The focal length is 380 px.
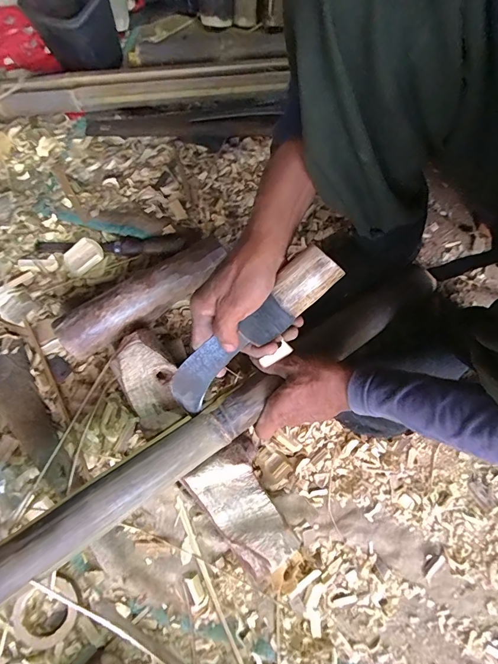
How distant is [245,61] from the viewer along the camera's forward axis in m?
0.629

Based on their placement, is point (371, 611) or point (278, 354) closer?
point (278, 354)

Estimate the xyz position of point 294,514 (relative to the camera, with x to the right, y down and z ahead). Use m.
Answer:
(0.058, 0.231, 0.482)

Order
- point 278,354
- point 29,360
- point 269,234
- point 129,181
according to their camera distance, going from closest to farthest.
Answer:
point 269,234
point 278,354
point 29,360
point 129,181

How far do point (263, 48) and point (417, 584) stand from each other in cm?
84.1

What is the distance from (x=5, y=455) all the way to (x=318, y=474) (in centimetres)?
41.3

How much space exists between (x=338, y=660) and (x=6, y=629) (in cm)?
38.7

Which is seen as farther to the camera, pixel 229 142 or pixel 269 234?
pixel 229 142

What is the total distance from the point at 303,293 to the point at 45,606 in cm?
48.2

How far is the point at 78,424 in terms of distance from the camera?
1.643ft

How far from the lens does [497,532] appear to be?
1.552 feet

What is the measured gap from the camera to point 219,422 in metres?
0.434

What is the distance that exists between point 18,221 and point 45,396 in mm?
293

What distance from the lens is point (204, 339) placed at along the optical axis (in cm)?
39.9

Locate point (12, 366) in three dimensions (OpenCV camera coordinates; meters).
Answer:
(-0.333, 0.049, 0.535)

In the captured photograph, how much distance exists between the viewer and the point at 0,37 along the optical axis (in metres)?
0.698

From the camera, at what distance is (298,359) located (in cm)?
42.0

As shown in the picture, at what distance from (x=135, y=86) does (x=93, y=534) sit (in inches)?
25.22

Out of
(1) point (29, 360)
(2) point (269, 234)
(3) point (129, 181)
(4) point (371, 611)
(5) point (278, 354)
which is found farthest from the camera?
(3) point (129, 181)

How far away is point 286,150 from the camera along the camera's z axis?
0.357m

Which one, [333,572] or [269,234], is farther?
[333,572]

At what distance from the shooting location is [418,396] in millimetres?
348

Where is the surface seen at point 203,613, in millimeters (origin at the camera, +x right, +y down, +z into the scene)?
(-55, 336, 454)
